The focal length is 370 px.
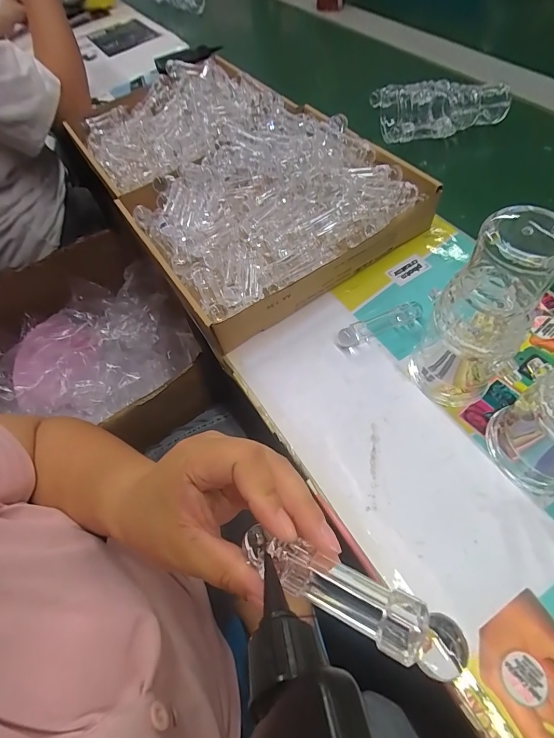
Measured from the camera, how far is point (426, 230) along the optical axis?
1.525 feet

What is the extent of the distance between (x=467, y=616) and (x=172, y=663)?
258mm

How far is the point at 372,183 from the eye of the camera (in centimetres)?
44.3

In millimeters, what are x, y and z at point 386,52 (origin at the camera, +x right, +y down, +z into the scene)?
(301, -869, 1006)

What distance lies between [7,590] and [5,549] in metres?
0.02

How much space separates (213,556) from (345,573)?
0.205 feet

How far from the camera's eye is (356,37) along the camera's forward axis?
0.96 m

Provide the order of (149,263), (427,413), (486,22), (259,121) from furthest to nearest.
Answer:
(486,22) → (149,263) → (259,121) → (427,413)

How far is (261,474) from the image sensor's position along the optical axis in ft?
0.55

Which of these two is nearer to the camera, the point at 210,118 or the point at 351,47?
the point at 210,118

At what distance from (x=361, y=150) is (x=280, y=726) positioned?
1.749 feet

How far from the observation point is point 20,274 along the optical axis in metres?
0.70

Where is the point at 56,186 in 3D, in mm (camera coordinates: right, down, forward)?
(-485, -402, 805)

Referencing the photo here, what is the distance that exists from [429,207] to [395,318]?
0.15 meters

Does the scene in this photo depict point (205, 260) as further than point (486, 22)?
No

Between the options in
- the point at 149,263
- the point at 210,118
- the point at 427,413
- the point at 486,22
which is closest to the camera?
the point at 427,413

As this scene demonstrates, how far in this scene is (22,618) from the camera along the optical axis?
0.19m

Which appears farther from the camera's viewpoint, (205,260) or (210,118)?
(210,118)

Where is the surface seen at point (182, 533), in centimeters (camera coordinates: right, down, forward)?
(-4.7, 8.2, 18.3)

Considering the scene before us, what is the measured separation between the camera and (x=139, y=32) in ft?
3.00

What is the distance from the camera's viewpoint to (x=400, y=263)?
0.45 metres

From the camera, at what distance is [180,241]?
0.43 m

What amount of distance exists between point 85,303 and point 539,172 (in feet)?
2.83
